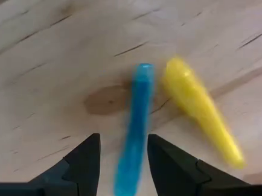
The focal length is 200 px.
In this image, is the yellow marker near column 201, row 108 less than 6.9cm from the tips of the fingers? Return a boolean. true
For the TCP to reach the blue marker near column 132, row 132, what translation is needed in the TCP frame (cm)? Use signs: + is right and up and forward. [0.4, 0.3, 0.9]
